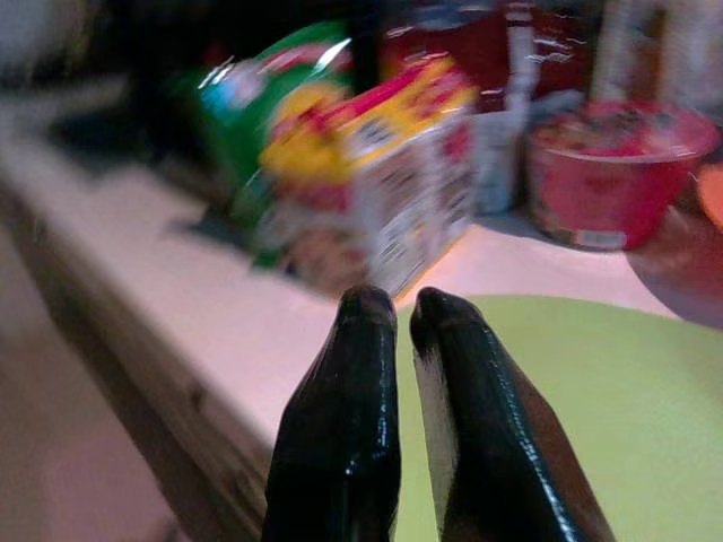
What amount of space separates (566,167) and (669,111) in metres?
0.113

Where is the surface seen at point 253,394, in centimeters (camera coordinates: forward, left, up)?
(29.0, 7.1, -7.8)

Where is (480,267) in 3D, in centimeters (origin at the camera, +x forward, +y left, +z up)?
(36.2, -9.0, 0.2)

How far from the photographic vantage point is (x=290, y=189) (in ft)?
0.993

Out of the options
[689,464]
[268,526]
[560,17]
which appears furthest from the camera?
[560,17]

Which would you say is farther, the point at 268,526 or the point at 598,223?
the point at 598,223

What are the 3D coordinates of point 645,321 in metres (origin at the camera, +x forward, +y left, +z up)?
(0.283, -0.173, -0.032)

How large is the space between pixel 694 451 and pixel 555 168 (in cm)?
20.6

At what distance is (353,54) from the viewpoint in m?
0.364

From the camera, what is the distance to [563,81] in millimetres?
386

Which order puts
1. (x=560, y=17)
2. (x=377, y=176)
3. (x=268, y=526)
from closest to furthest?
(x=268, y=526)
(x=377, y=176)
(x=560, y=17)

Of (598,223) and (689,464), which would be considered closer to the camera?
(689,464)

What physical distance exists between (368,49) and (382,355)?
35.5cm

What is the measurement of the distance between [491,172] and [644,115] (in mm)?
123

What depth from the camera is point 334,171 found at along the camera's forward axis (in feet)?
0.897

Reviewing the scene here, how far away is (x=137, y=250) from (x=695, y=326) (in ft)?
1.538

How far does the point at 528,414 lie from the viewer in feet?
0.211

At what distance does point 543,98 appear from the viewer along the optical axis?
38.1cm

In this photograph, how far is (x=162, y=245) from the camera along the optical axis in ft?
1.509

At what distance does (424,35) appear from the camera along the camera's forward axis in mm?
372

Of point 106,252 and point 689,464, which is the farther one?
point 106,252

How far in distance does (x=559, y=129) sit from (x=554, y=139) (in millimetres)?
19

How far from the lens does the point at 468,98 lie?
0.333 m
